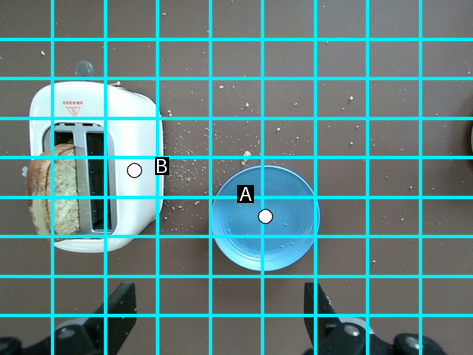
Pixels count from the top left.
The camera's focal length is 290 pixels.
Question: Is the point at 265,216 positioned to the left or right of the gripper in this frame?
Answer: right

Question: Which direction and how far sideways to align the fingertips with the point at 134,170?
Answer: left by 12.7 cm

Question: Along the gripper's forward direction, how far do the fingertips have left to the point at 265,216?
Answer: 37.1 cm

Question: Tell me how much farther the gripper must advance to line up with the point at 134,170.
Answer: 21.4 cm

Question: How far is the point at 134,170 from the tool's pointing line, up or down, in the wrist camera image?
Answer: up by 5.7 cm

